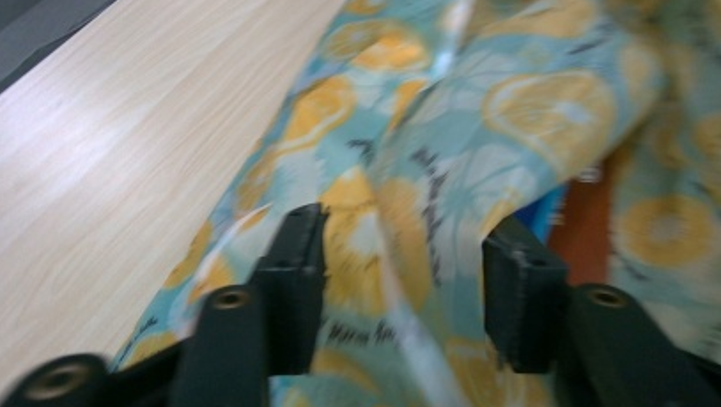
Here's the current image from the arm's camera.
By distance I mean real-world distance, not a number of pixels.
Input: distance point [36, 305] and point [268, 124]
Output: 18.6 cm
Input: Is point [89, 75] or point [36, 305] the nearer one?
Output: point [36, 305]
Input: I'm trying to tell which is farther from the camera, point [534, 333] or point [124, 291].
Output: point [124, 291]
